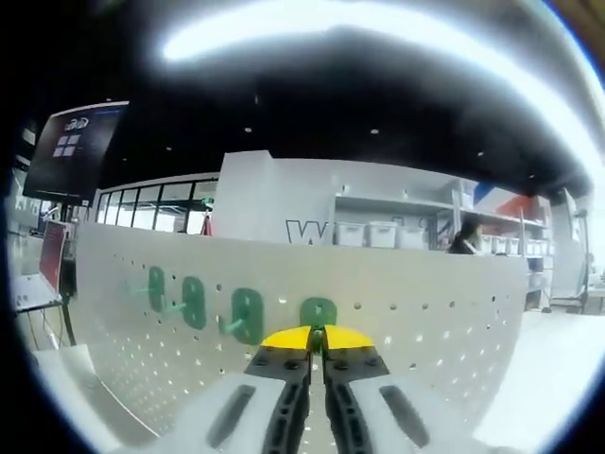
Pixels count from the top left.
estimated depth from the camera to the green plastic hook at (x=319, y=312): 12.8 cm
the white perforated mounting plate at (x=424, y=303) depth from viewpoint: 12.2 cm
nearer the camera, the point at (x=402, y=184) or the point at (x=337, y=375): The point at (x=337, y=375)
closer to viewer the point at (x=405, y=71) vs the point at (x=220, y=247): The point at (x=220, y=247)
